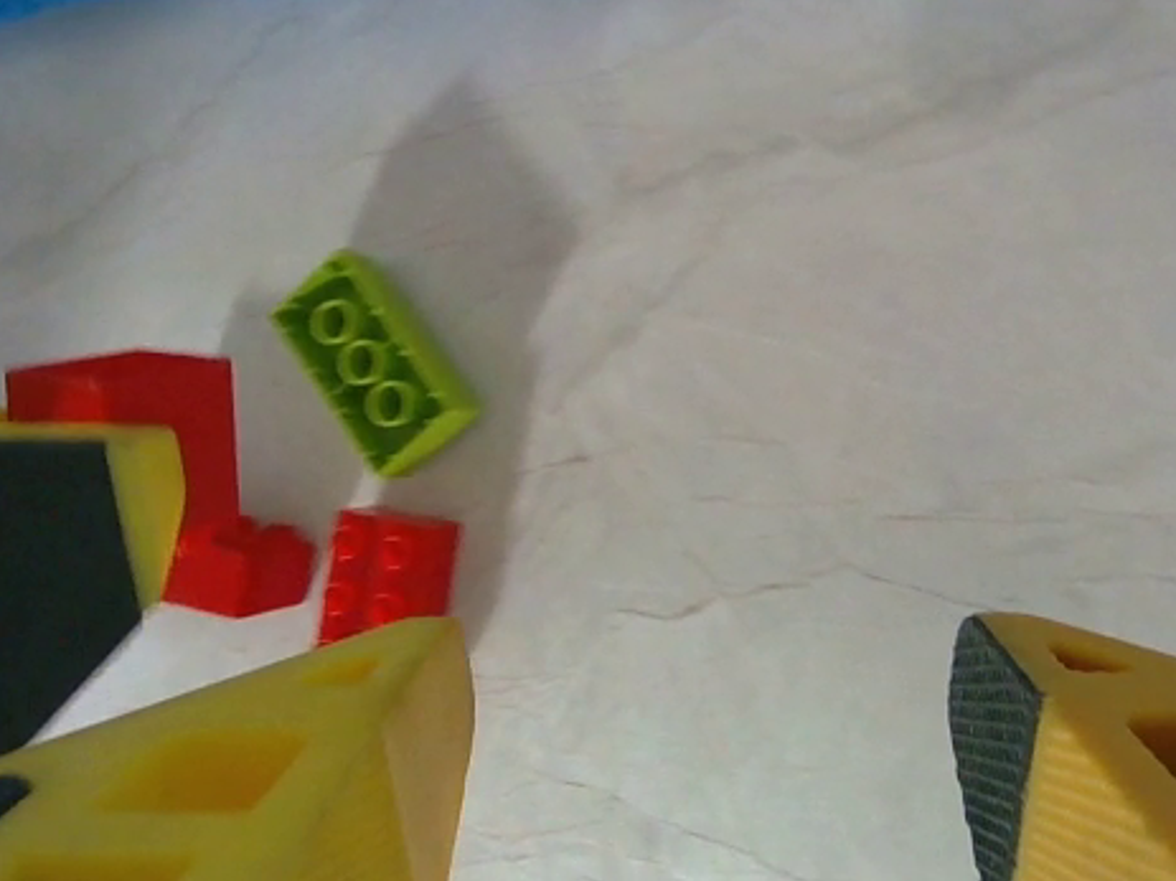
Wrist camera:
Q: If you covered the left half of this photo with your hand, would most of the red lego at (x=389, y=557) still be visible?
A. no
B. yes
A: A
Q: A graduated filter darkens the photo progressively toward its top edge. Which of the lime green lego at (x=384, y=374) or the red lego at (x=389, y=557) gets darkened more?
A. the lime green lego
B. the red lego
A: A
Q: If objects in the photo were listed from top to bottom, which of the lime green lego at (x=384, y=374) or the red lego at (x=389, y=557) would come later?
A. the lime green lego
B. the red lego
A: B
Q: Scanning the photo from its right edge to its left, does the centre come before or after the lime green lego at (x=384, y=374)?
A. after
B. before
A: B
